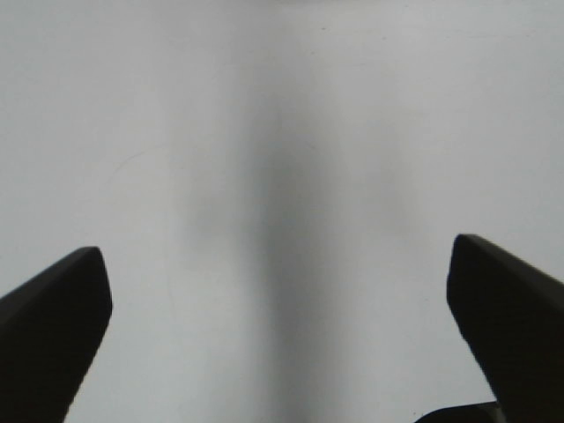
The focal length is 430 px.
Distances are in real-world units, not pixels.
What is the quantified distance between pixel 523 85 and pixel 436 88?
68 mm

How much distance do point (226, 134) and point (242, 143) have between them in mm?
14

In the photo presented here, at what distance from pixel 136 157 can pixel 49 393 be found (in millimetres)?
243

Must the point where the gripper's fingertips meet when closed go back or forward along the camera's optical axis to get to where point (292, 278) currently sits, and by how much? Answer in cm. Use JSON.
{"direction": "forward", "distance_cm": 20.3}

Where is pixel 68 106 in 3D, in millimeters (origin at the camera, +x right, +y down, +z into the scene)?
(-153, -62, 317)

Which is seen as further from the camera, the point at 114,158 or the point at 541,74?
the point at 541,74

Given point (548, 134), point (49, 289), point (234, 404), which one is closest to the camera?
point (49, 289)

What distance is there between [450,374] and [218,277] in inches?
7.45

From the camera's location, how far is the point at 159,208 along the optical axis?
319 mm

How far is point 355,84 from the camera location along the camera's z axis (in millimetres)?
332

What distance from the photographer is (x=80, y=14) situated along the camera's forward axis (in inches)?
12.59

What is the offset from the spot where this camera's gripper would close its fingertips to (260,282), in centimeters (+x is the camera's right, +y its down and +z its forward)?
(-1.5, 3.5, 20.2)

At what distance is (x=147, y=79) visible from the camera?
1.056ft

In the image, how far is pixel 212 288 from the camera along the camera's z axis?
32.0 centimetres

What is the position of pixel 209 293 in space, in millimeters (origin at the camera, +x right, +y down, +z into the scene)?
(-52, 74, 320)

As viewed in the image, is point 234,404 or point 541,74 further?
point 541,74

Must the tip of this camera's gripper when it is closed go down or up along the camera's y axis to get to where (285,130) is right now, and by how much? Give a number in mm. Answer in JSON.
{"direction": "up", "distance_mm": 78}

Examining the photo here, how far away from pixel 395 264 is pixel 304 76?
15.9cm

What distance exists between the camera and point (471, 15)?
34.0cm

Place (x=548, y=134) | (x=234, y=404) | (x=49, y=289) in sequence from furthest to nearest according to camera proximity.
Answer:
(x=548, y=134) > (x=234, y=404) > (x=49, y=289)

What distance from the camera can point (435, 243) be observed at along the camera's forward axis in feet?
1.091

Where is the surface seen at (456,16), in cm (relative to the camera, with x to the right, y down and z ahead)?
(13.6, -13.6, 33.9)

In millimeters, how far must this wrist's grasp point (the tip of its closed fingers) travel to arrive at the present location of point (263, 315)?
210

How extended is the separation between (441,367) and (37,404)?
309 mm

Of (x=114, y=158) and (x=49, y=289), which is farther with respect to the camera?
(x=114, y=158)

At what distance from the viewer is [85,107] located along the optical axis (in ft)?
1.043

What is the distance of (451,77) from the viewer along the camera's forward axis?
33.7cm
